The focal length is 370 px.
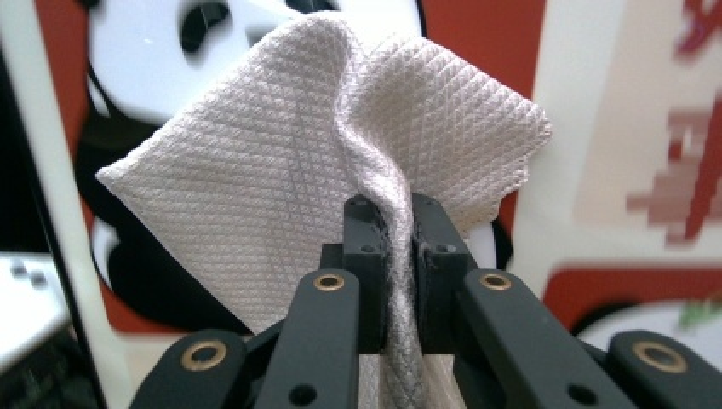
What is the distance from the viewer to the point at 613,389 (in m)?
0.046

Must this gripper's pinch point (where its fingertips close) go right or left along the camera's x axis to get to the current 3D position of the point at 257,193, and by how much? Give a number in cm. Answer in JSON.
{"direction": "left", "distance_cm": 3.8}

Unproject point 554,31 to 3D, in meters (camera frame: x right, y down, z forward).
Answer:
(0.058, -0.052, 0.110)

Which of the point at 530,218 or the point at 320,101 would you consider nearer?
the point at 320,101

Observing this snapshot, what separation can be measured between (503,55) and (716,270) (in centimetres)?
10.8

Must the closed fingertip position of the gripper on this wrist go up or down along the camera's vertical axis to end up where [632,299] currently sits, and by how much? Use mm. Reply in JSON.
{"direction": "down", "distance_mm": 28}

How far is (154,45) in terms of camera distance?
0.118 meters

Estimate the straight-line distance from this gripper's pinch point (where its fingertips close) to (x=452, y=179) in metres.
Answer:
0.023

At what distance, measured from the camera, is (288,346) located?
5.5cm

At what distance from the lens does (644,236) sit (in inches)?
5.01

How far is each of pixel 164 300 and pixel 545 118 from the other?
0.152m

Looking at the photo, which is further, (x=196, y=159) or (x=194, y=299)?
(x=194, y=299)

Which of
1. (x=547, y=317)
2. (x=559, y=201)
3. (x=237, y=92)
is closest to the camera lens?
(x=547, y=317)

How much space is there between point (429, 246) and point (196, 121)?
65 mm

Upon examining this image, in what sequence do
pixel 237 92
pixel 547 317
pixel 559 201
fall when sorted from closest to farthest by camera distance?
1. pixel 547 317
2. pixel 237 92
3. pixel 559 201

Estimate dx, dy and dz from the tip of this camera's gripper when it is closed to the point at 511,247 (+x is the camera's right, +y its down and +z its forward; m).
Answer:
(0.045, 0.009, 0.020)

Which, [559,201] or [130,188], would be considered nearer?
[130,188]

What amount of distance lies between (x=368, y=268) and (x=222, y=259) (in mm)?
58

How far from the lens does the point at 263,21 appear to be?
102 millimetres

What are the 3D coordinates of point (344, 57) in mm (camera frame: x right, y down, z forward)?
(-4, -36, 89)

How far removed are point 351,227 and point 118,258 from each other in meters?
0.109

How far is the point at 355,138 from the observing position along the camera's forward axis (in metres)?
0.088

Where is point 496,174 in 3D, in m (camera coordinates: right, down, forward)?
(0.038, -0.008, 0.103)

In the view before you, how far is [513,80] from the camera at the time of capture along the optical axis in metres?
0.101

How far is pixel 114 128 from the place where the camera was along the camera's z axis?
12.7 centimetres

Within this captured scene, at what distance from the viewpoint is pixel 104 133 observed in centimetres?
12.8
